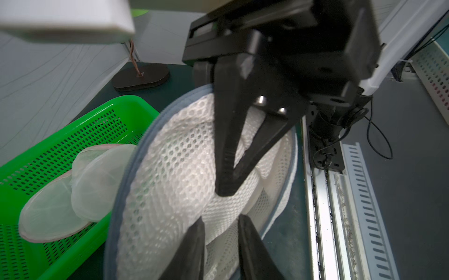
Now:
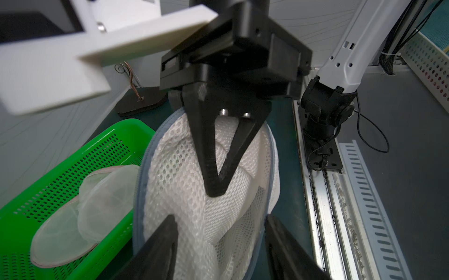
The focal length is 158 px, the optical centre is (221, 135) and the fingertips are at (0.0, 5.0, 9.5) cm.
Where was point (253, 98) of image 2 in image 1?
[294, 92]
